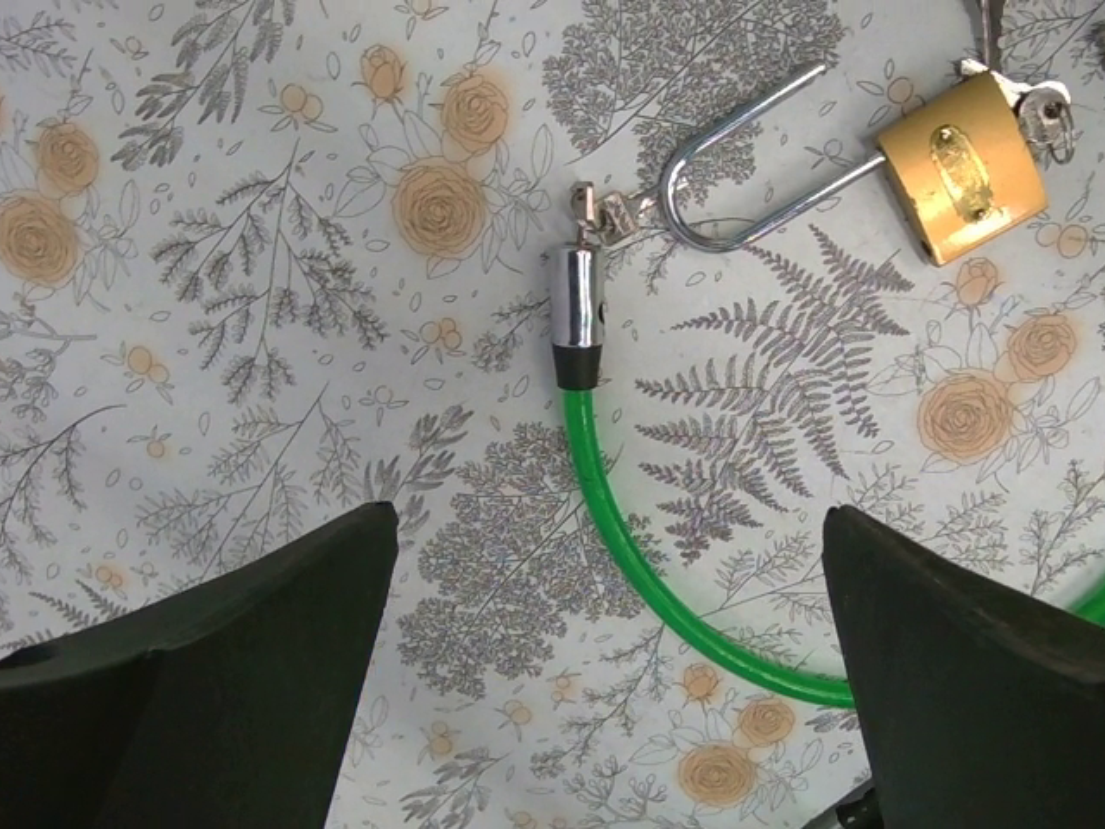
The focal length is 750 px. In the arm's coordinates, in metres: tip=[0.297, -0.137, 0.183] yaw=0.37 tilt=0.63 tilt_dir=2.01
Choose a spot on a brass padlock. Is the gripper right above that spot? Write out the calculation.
Brass padlock: at (953, 147)
Spot straight below the gripper: (635, 368)
Gap right in the image ~ 0.117 m
Gap up in the image ~ 0.088 m
Image right, in the arm's axes = (cos(yaw), sin(yaw)) = (cos(0.37), sin(0.37)) = (0.932, 0.362)
Image up, in the arm's axes = (-sin(yaw), cos(yaw)) = (-0.362, 0.932)
Move = gap right * image right + gap up * image up = 0.117 * (0.932, 0.362) + 0.088 * (-0.362, 0.932) = (0.077, 0.124) m
New position = tip + move = (0.297, -0.137) + (0.077, 0.124) = (0.374, -0.013) m
Length of the move = sqrt(0.077**2 + 0.124**2) = 0.146 m
Lined up (within 0.02 m)? 0.146 >= 0.02, so no
